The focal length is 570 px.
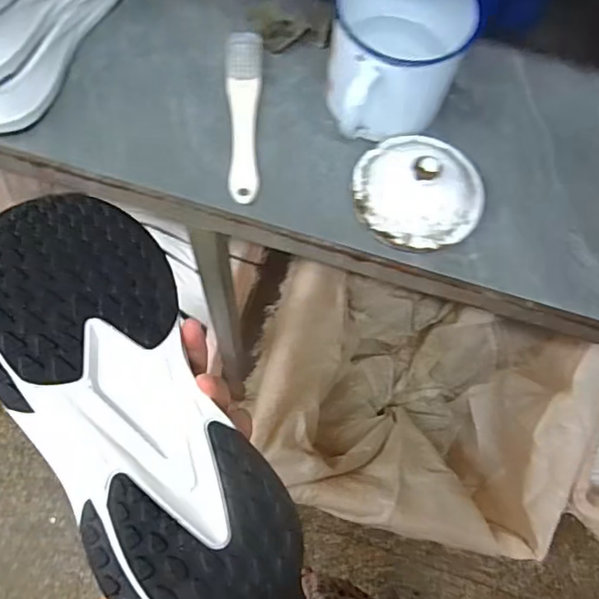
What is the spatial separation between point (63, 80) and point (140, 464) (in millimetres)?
361

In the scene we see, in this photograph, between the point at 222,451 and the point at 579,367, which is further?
the point at 579,367

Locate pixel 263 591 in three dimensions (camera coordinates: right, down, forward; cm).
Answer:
(-1.9, 14.9, 27.6)

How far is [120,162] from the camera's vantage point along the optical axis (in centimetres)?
48.6

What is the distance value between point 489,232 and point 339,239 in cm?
12.2

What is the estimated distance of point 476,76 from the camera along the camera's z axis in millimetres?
538

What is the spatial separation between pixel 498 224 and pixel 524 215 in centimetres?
2.4

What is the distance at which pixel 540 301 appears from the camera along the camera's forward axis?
45.9 centimetres

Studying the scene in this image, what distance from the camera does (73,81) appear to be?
0.505 metres

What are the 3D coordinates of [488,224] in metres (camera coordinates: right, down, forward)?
(0.154, -0.059, 0.485)

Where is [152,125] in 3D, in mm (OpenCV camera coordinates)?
(-126, -144, 500)

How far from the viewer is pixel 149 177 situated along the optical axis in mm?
482

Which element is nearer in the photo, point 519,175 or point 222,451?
point 222,451

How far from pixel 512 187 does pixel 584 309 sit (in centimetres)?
11.7

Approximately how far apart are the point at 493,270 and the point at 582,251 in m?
0.081

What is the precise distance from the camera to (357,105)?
1.413ft

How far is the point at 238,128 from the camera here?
0.498 metres

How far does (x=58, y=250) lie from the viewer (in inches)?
13.74

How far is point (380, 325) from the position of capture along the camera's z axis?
116.3 cm

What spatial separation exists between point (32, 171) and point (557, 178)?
0.445 m

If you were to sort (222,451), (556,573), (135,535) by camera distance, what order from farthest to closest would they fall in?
1. (556,573)
2. (222,451)
3. (135,535)

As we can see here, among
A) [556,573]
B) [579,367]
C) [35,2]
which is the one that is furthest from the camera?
[556,573]
